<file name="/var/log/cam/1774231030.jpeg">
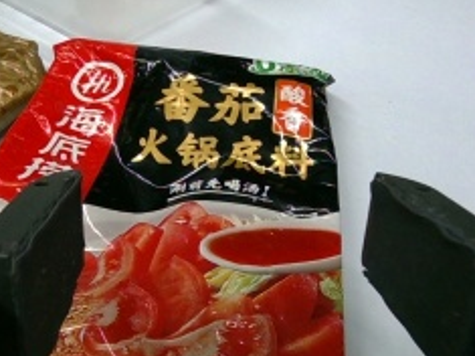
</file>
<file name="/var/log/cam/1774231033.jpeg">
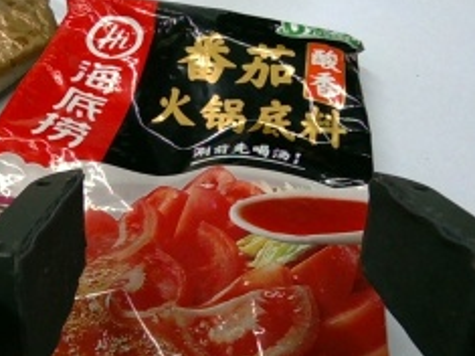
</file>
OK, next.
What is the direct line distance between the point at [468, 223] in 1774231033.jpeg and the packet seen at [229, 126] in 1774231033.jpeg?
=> 10.9 cm.
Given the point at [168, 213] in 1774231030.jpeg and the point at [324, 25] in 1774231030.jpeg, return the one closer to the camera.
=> The point at [168, 213] in 1774231030.jpeg.
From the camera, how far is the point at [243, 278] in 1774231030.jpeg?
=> 13.9 cm.
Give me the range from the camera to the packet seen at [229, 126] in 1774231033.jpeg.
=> 17.6 cm.
